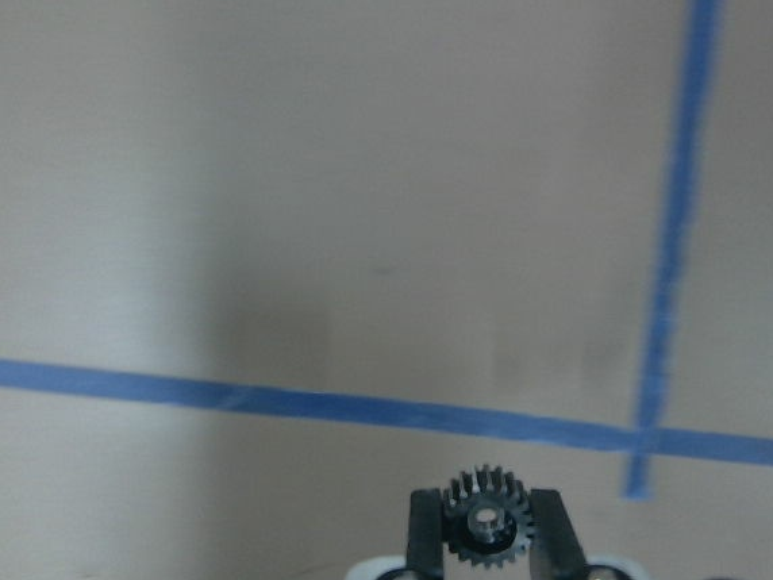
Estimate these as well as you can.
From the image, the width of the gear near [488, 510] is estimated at 0.019 m.
